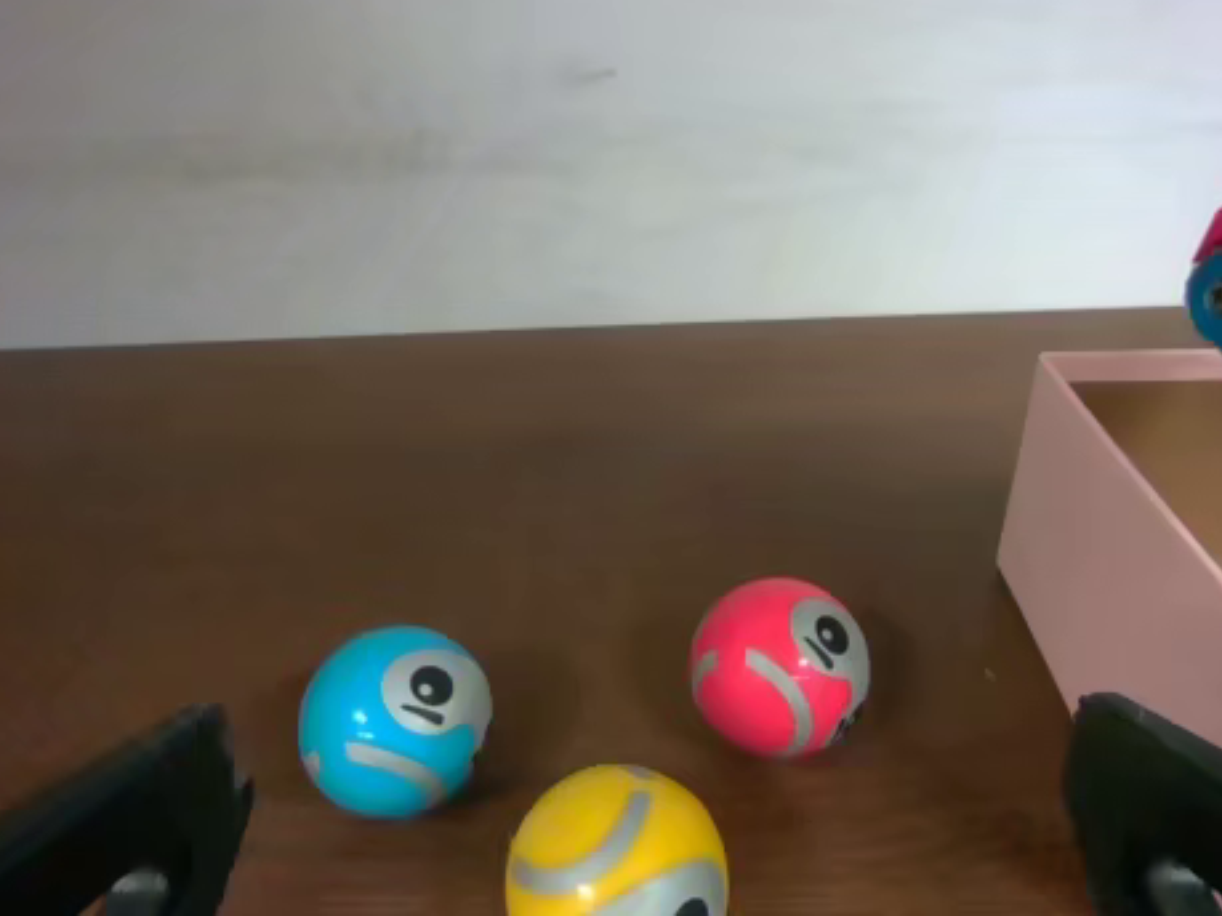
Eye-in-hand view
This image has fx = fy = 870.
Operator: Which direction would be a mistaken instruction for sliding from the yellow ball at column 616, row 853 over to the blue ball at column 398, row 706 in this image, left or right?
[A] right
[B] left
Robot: A
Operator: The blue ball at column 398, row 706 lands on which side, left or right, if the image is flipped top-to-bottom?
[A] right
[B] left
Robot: B
